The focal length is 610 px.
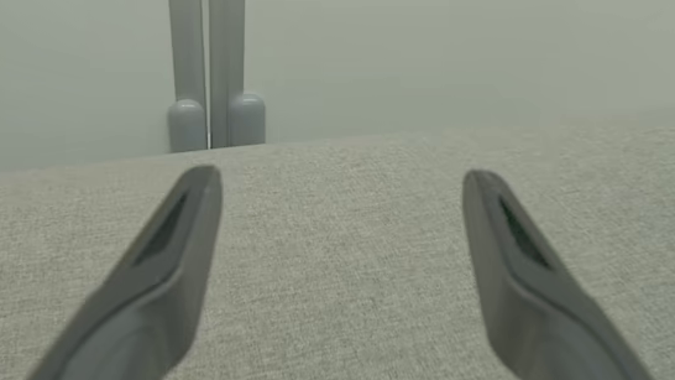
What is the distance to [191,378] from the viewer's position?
0.682ft

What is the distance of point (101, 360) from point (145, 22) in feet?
1.893

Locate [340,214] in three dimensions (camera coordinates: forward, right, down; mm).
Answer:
(295, 1, 12)

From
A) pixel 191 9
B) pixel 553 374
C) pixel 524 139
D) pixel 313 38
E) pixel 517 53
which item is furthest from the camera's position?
pixel 517 53

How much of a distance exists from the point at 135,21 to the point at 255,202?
36.9 cm

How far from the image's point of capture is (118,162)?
1.128 feet

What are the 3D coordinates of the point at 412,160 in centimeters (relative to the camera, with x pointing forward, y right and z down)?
(35.2, 4.3, -1.8)

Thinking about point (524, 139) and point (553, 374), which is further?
point (524, 139)

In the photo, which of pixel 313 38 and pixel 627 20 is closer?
pixel 313 38

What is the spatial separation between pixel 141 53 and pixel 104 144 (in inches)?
4.37

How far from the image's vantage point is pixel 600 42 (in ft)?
2.688

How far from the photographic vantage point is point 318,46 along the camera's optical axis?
67.2cm

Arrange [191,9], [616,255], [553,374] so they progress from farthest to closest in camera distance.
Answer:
1. [191,9]
2. [616,255]
3. [553,374]

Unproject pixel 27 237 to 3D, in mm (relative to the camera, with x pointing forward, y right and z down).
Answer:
(264, -137, 21)

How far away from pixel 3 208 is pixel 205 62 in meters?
0.388

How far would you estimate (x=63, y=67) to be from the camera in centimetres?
58.4

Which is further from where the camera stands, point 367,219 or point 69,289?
point 367,219

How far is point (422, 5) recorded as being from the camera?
0.686 meters

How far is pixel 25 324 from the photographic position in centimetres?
22.1

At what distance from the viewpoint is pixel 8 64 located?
1.847 ft

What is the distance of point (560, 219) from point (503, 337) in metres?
0.238

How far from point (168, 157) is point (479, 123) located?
555 millimetres

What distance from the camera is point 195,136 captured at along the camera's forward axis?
0.667 metres
